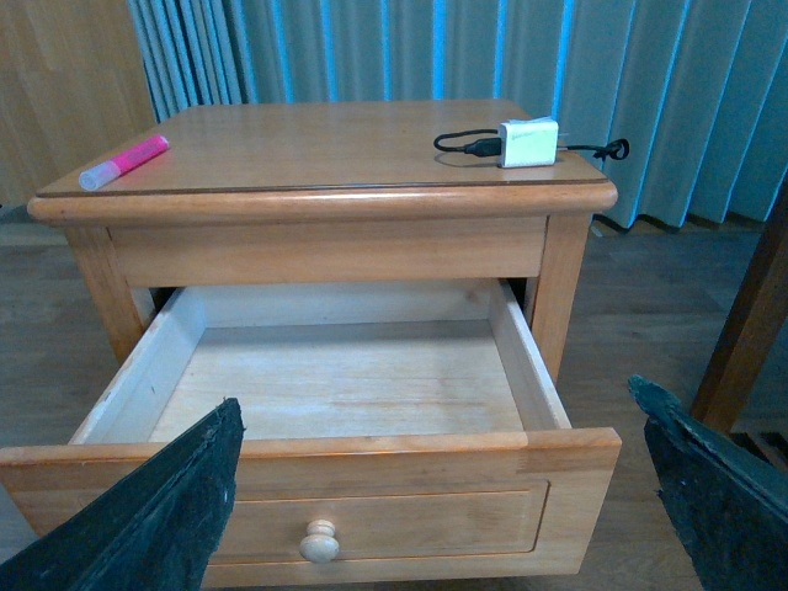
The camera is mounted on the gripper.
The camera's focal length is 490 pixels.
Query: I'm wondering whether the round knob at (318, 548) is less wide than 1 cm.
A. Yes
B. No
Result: B
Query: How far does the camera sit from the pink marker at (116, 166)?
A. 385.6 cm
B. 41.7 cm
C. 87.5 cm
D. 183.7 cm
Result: B
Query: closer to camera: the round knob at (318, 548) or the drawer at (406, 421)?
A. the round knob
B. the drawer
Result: A
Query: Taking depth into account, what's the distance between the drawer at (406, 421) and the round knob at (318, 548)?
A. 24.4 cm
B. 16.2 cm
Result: B
